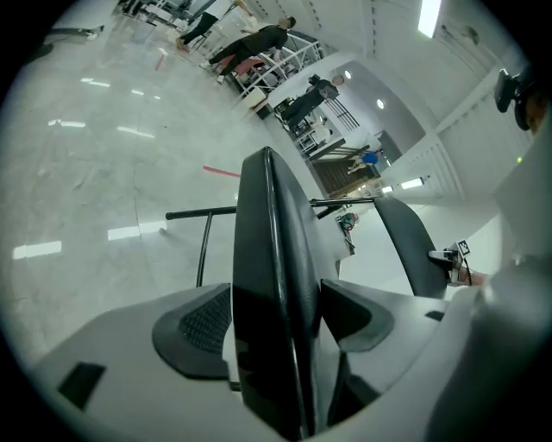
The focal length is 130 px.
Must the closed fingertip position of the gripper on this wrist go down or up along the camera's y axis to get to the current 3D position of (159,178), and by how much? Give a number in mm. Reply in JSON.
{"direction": "up", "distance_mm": 225}

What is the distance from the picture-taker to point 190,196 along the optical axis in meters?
0.522

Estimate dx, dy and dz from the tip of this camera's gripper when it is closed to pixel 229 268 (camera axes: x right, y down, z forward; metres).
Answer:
(-0.222, 0.164, 0.430)

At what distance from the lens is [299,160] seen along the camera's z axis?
91.84 inches

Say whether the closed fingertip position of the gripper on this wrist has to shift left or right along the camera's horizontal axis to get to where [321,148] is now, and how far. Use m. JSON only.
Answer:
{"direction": "right", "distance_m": 1.366}

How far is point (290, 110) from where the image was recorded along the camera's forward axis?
2294 mm

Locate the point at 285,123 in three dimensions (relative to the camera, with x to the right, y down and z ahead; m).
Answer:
(0.148, -2.029, 2.412)

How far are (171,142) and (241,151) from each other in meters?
0.675

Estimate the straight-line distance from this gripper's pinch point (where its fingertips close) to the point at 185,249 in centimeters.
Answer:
47.3

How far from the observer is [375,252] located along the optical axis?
5.652 feet

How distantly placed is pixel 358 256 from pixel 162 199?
2.458 meters

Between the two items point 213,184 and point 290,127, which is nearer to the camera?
point 213,184

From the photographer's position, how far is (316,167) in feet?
13.399

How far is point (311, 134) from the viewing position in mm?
3475

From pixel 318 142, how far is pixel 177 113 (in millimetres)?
3926

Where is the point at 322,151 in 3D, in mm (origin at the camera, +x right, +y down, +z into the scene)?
(1405, -2160, 3774)

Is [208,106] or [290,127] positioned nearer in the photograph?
[208,106]

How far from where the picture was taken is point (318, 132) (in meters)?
3.416

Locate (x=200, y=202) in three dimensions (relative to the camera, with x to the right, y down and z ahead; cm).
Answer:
(-36.5, -7.9, 55.9)

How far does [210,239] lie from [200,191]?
0.815 feet

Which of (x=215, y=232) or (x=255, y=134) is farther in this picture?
(x=255, y=134)

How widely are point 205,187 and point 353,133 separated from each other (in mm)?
4569

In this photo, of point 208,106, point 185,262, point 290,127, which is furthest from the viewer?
point 290,127

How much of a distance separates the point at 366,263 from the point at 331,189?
2.896m

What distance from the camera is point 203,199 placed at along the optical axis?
0.577 m

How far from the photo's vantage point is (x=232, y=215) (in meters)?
0.697

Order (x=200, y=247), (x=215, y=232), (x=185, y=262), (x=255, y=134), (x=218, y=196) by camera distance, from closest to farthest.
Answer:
(x=185, y=262)
(x=200, y=247)
(x=215, y=232)
(x=218, y=196)
(x=255, y=134)
